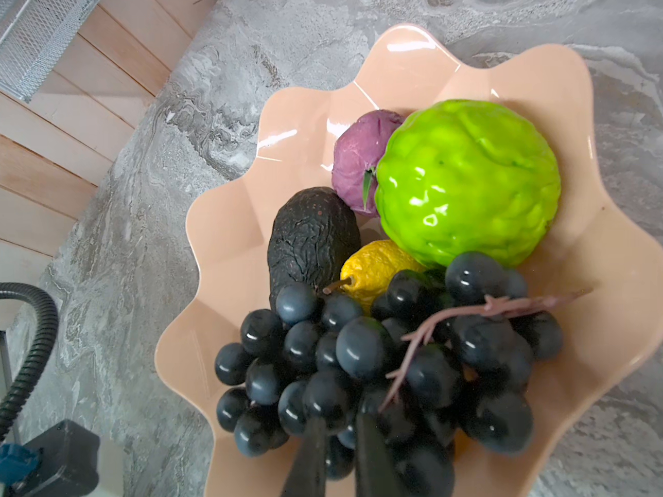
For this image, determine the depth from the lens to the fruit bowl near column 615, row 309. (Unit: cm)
about 10.8 centimetres
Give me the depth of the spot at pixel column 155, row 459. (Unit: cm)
about 27.6 centimetres
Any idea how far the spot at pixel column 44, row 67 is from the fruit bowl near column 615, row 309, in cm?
about 60.6 centimetres
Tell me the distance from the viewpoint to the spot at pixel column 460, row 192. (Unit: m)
about 0.124 metres
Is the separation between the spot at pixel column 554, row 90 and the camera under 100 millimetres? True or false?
false
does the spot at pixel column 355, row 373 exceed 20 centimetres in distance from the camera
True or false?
false
